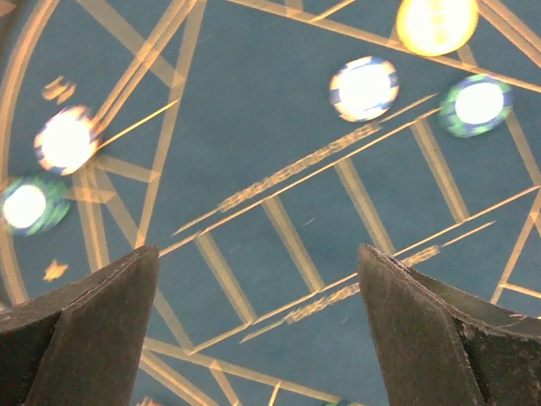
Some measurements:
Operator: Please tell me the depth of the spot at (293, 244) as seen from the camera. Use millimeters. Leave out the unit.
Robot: 296
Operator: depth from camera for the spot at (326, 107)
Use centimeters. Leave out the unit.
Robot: 27.8
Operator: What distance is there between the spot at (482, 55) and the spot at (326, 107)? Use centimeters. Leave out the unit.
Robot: 11.6
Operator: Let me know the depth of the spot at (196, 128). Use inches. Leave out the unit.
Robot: 11.1
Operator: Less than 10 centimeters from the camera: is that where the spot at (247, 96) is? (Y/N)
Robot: N.
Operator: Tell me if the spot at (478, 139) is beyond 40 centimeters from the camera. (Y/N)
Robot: N.
